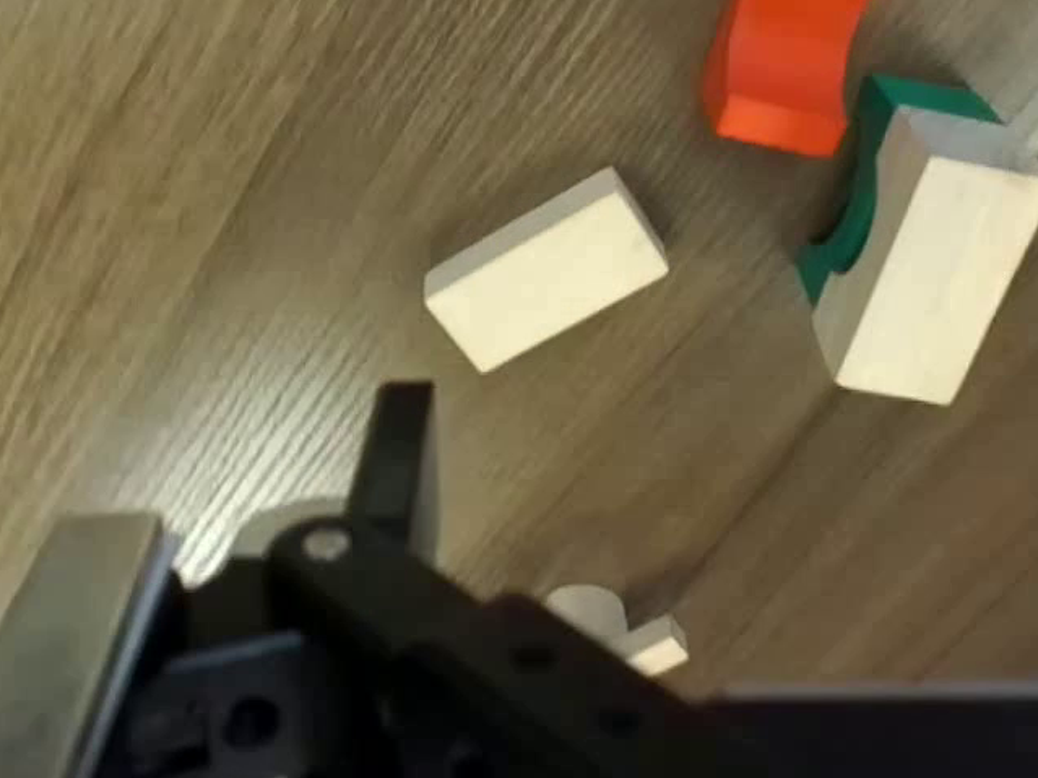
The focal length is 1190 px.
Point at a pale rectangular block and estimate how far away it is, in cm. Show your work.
Pixel: (548, 272)
Edges: (446, 330), (644, 216)
Size in pixels = √((644 − 446)² + (330 − 216)²) = 228 px
Real size ≈ 6.2 cm
Distance from the camera = focal length × real size / size in pixels = 1190 × 6.2 / 228 = 32.4 cm
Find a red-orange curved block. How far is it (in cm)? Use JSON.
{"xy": [795, 23], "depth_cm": 28.4}
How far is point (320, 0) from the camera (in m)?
0.286
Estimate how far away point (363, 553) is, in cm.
10.9
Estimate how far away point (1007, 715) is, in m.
0.090
